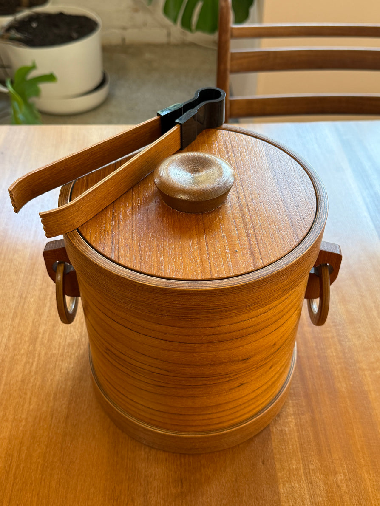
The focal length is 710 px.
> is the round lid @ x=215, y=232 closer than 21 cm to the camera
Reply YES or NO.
NO
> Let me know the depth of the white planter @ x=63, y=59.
186.5 cm or so.
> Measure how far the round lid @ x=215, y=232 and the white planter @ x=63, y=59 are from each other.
The distance is about 152.0 cm.
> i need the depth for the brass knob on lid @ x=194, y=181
About 47.5 cm from the camera.
